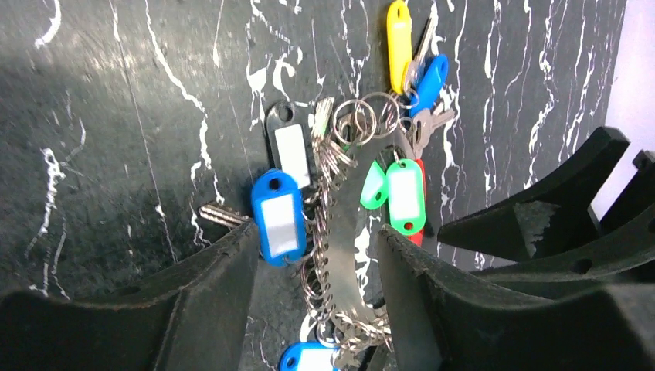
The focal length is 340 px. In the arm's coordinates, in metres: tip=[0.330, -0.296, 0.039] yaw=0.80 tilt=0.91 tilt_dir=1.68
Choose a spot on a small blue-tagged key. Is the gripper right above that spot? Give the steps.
Small blue-tagged key: at (276, 199)
Going straight down, the gripper lands at: (302, 222)
Error right in the image ≈ -0.013 m
Error up in the image ≈ 0.014 m
Image right, in the arm's axes = (cos(yaw), sin(yaw)) = (cos(0.80), sin(0.80)) = (0.697, 0.717)
Image up, in the arm's axes = (-sin(yaw), cos(yaw)) = (-0.717, 0.697)
Move = error right × image right + error up × image up = -0.013 × (0.697, 0.717) + 0.014 × (-0.717, 0.697) = (-0.019, 0.000) m
Target = tip + move = (0.330, -0.296) + (-0.019, 0.000) = (0.311, -0.296) m
Distance to move = √((-0.019)² + 0.000²) = 0.019 m
Lined up (within 0.02 m)? 0.019 < 0.02, so yes
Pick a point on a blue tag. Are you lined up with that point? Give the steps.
Blue tag: at (430, 85)
Going straight down, the gripper lands at: (302, 222)
Error right in the image ≈ 0.096 m
Error up in the image ≈ 0.067 m
Image right, in the arm's axes = (cos(yaw), sin(yaw)) = (cos(0.80), sin(0.80)) = (0.697, 0.717)
Image up, in the arm's axes = (-sin(yaw), cos(yaw)) = (-0.717, 0.697)
Move = error right × image right + error up × image up = 0.096 × (0.697, 0.717) + 0.067 × (-0.717, 0.697) = (0.019, 0.116) m
Target = tip + move = (0.330, -0.296) + (0.019, 0.116) = (0.349, -0.180) m
Distance to move = √(0.019² + 0.116²) = 0.118 m
Lined up (within 0.02 m)? 0.118 ≥ 0.02, so no
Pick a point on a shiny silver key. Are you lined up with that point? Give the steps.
Shiny silver key: at (217, 212)
Going straight down, the gripper lands at: (302, 222)
Error right in the image ≈ -0.037 m
Error up in the image ≈ 0.009 m
Image right, in the arm's axes = (cos(yaw), sin(yaw)) = (cos(0.80), sin(0.80)) = (0.697, 0.717)
Image up, in the arm's axes = (-sin(yaw), cos(yaw)) = (-0.717, 0.697)
Move = error right × image right + error up × image up = -0.037 × (0.697, 0.717) + 0.009 × (-0.717, 0.697) = (-0.032, -0.020) m
Target = tip + move = (0.330, -0.296) + (-0.032, -0.020) = (0.298, -0.316) m
Distance to move = √((-0.032)² + (-0.020)²) = 0.038 m
Lined up (within 0.02 m)? 0.038 ≥ 0.02, so no
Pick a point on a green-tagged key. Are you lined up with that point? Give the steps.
Green-tagged key: at (403, 171)
Going straight down, the gripper lands at: (302, 222)
Error right in the image ≈ 0.074 m
Error up in the image ≈ 0.017 m
Image right, in the arm's axes = (cos(yaw), sin(yaw)) = (cos(0.80), sin(0.80)) = (0.697, 0.717)
Image up, in the arm's axes = (-sin(yaw), cos(yaw)) = (-0.717, 0.697)
Move = error right × image right + error up × image up = 0.074 × (0.697, 0.717) + 0.017 × (-0.717, 0.697) = (0.039, 0.065) m
Target = tip + move = (0.330, -0.296) + (0.039, 0.065) = (0.369, -0.231) m
Distance to move = √(0.039² + 0.065²) = 0.076 m
Lined up (within 0.02 m)? 0.076 ≥ 0.02, so no
